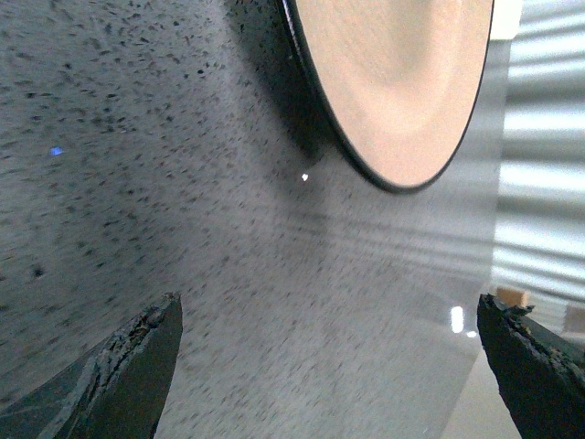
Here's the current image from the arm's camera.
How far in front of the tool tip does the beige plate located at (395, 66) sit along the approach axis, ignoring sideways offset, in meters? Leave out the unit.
0.143

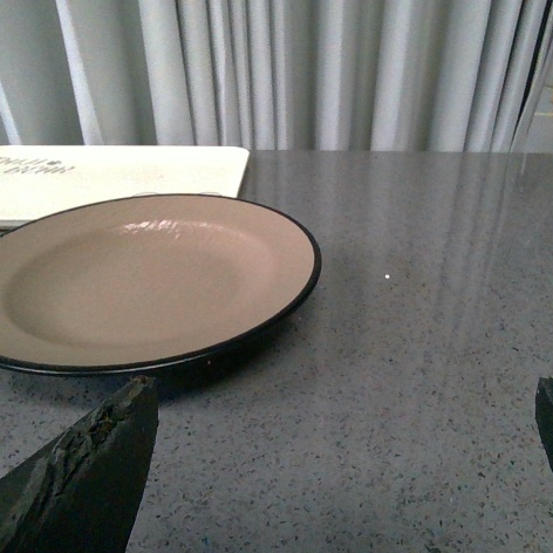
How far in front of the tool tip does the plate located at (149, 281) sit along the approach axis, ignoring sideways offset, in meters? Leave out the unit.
0.207

